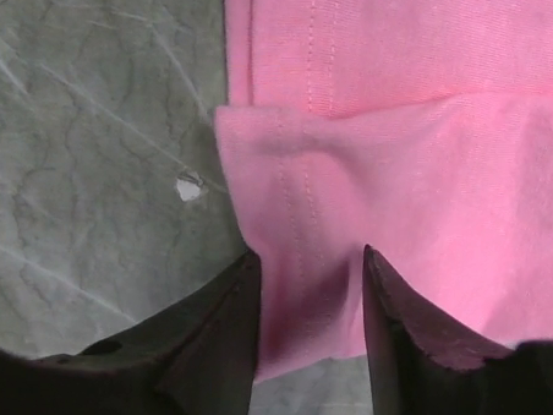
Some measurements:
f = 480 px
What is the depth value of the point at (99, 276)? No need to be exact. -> I'd say 15 cm.
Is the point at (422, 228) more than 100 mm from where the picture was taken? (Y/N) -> Y
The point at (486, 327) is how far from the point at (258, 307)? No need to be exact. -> I get 8 cm.
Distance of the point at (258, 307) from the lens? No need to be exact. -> Roughly 14 cm from the viewpoint.
